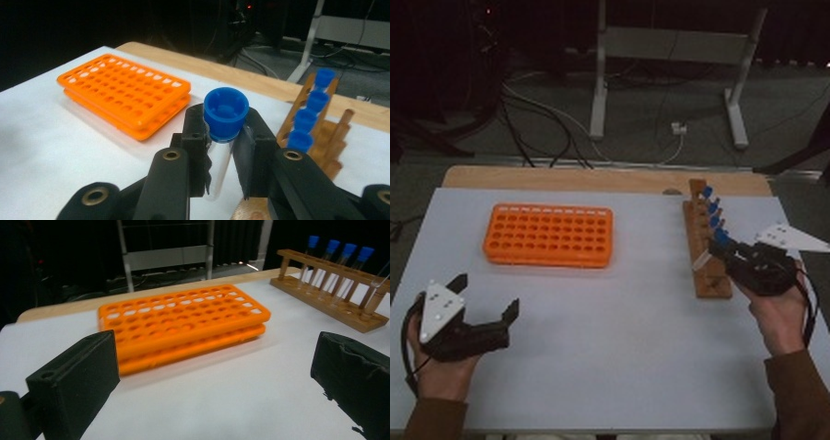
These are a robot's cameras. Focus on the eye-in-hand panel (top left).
The camera is separated from the spot at pixel (7, 90) by 48.2 cm.
From where the picture was taken, the spot at pixel (22, 118) is about 39.8 cm away.
The spot at pixel (200, 201) lies at roughly 24.9 cm from the camera.
Seen from the camera, the spot at pixel (219, 73) lies at a depth of 50.5 cm.
Relative to the camera, the spot at pixel (204, 54) is deeper than the spot at pixel (229, 192) by 143.1 cm.
distance from the spot at pixel (22, 118) to the spot at pixel (7, 90) is roughly 14.4 cm
From the spot at pixel (204, 54) to the spot at pixel (219, 73) it is 123.3 cm.
